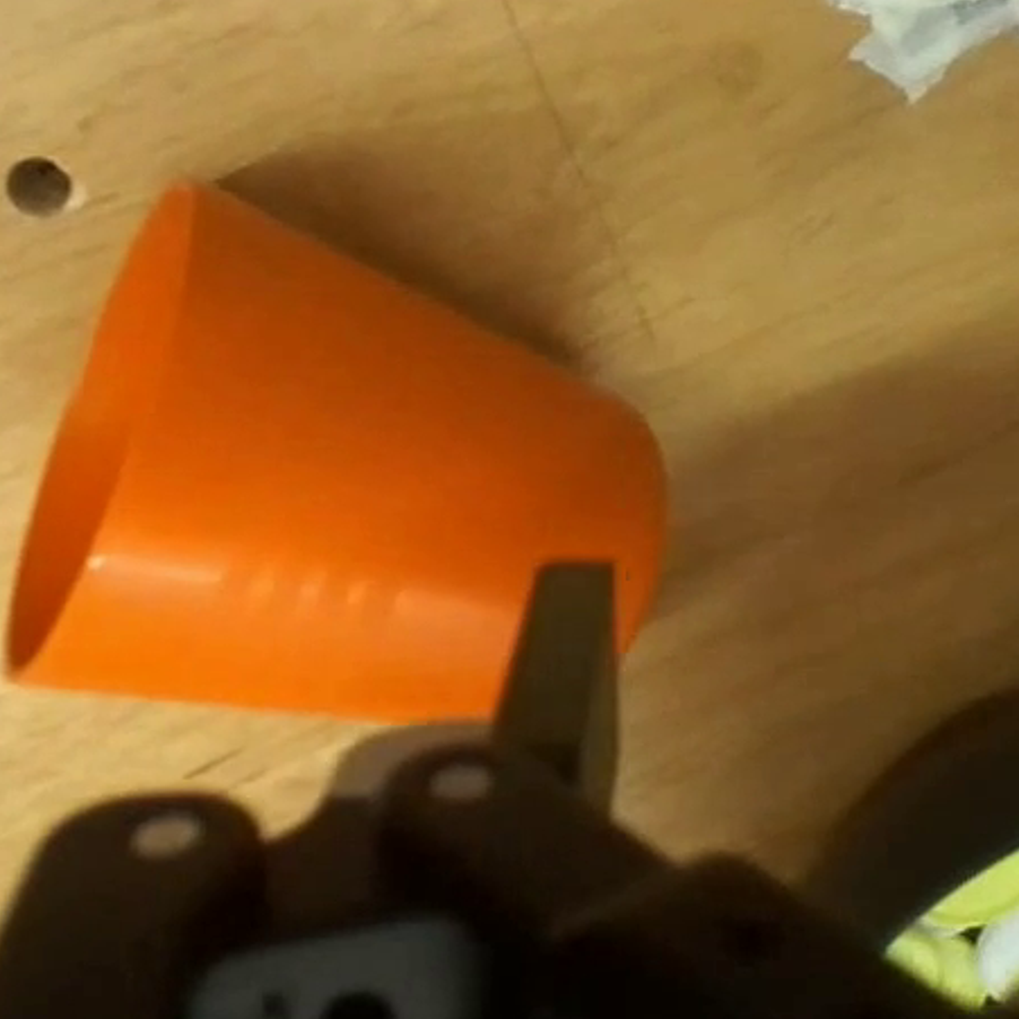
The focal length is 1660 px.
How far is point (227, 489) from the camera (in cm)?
20.8
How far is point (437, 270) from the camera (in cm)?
28.2
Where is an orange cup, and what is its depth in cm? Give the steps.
Position in the image: (328, 466)
Edge pixels: (281, 708), (434, 304)
Span in the image = √((434 − 281)² + (708 − 304)²) = 432 px
Actual span ≈ 6.0 cm
Depth = focal length × actual span / span in the image = 1660 × 6.0 / 432 = 23.1 cm
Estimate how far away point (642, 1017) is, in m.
0.089
